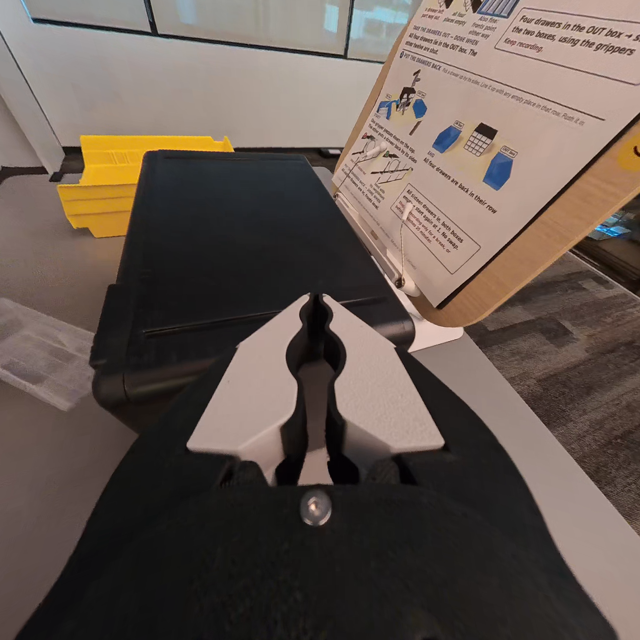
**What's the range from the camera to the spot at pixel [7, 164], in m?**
I'd estimate 1.972 m.

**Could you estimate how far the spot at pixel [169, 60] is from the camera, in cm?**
About 202.0 cm from the camera.

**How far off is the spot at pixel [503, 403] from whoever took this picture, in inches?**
Approximately 14.6 in.

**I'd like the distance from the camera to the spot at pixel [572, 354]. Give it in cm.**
The spot at pixel [572, 354] sits about 141.5 cm away.

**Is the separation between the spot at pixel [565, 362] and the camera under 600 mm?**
No

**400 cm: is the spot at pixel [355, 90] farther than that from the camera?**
No

